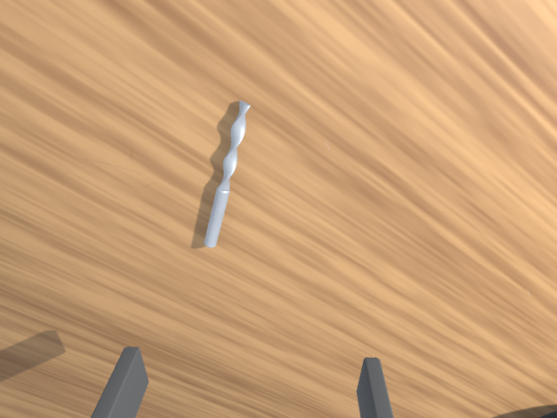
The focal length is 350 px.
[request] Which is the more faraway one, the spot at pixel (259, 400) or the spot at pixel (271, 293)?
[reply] the spot at pixel (259, 400)
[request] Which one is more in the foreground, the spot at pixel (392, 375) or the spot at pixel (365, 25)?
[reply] the spot at pixel (365, 25)
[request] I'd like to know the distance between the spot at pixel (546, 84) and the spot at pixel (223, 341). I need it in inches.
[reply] 10 in
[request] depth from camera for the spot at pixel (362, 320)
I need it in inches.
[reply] 10 in
